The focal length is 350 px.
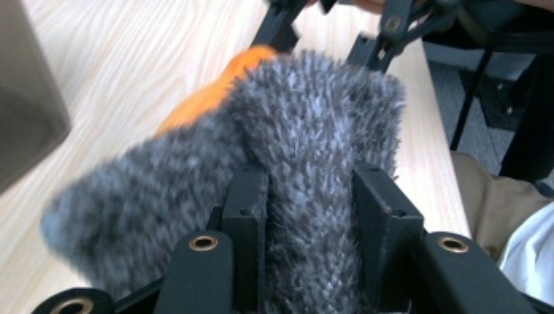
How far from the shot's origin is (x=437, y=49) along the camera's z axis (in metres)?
1.374

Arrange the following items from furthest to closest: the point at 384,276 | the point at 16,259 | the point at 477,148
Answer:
1. the point at 477,148
2. the point at 16,259
3. the point at 384,276

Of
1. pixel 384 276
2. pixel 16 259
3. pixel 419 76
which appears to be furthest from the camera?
pixel 419 76

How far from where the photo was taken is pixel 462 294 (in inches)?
2.18

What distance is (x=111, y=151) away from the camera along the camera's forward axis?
0.262m

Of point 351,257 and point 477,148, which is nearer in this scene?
point 351,257

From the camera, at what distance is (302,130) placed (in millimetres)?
95

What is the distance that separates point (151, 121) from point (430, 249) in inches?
10.17

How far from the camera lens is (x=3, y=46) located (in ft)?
0.640

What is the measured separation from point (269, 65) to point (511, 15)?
31.8cm

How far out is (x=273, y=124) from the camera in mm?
96

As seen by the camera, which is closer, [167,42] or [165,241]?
[165,241]

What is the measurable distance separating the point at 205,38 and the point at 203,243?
0.330 meters

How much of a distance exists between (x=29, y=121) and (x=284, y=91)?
8.36 inches

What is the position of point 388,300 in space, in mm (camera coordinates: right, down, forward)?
(26, 33, 79)

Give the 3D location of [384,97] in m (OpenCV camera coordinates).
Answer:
(0.035, -0.019, 0.112)

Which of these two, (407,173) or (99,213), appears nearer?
(99,213)

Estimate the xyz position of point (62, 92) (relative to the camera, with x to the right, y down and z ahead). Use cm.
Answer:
(-18.7, -5.6, 30.0)

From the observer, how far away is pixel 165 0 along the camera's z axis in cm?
40.8

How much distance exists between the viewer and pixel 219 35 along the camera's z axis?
0.368 meters

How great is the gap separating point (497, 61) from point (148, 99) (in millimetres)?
1465

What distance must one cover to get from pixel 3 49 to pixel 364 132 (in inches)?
8.23

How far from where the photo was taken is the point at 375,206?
0.264ft
